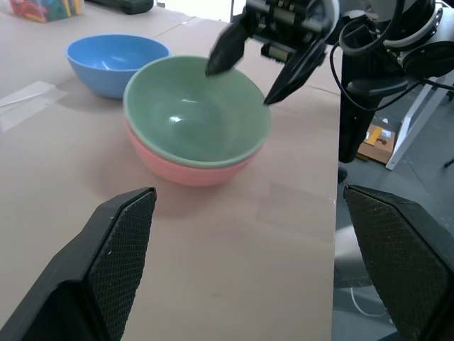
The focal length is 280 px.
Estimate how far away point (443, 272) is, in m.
0.057
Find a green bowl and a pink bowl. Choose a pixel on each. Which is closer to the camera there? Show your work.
Green bowl: pixel (199, 121), depth ≈ 32.4 cm
Pink bowl: pixel (181, 174), depth ≈ 23.3 cm
Compare the depths: 23.3 < 32.4
Closer to the camera: pink bowl
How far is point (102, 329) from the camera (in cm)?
6.2
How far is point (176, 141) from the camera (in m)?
0.307
